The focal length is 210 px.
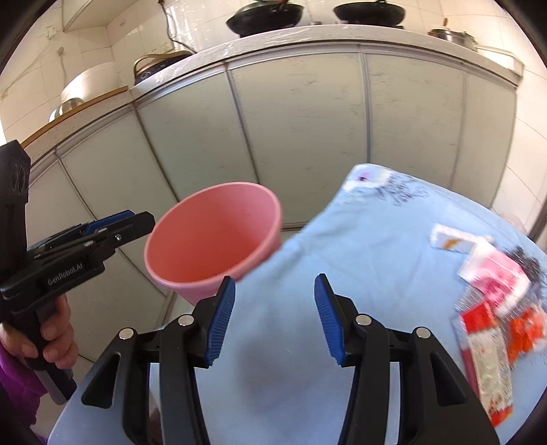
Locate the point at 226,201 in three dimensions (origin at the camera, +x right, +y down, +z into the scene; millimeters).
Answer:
(-92, -48, 400)

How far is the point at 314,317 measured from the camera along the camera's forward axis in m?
0.184

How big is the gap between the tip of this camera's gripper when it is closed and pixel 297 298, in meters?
0.085

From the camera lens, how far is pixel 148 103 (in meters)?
0.558

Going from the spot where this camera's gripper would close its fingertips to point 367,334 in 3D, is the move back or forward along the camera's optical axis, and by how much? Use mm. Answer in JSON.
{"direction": "back", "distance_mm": 61}

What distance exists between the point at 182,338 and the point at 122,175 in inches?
27.68

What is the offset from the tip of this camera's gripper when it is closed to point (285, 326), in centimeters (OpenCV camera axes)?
(1.0, 5.9, 5.4)

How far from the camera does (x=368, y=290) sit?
19.1 centimetres

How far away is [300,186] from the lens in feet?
2.495

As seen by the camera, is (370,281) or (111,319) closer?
(370,281)

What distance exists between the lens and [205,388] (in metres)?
0.144

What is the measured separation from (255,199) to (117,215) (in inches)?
9.53

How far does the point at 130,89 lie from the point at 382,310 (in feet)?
2.962

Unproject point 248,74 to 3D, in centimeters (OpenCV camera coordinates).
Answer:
(-7.4, -44.4, 49.8)

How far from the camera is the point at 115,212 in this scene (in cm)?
52.3

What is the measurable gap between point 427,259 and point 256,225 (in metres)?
0.307

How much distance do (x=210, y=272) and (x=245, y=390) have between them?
1.040ft

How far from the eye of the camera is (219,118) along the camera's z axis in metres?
0.603

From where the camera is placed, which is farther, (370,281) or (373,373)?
(370,281)

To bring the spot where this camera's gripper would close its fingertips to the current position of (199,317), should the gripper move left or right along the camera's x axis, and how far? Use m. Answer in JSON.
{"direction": "left", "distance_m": 0.034}

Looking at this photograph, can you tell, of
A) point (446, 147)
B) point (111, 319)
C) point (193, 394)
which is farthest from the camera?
point (446, 147)

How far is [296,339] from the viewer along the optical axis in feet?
0.563

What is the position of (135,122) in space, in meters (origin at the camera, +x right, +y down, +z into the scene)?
(-0.509, -0.378, 0.582)

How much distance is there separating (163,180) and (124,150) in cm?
23.4

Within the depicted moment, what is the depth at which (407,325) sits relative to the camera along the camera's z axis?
15.3 cm

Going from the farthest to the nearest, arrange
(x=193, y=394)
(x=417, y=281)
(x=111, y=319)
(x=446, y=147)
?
(x=446, y=147)
(x=111, y=319)
(x=417, y=281)
(x=193, y=394)

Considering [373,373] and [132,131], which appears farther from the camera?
[132,131]
